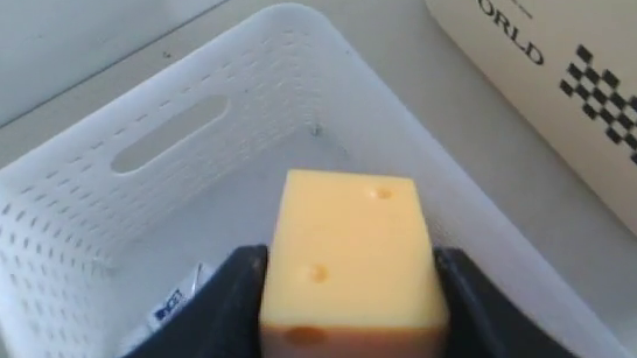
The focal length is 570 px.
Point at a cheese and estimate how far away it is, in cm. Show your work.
Location: (354, 314)
Opposite edges: (261, 306), (445, 306)
Size in the image = 445 - 261 = 184 px
Actual size ≈ 3.2 cm
Depth = focal length · actual size / size in the image = 570 · 3.2 / 184 = 9.9 cm
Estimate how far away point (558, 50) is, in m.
0.22
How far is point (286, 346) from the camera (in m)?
0.10
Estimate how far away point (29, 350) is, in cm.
17.6
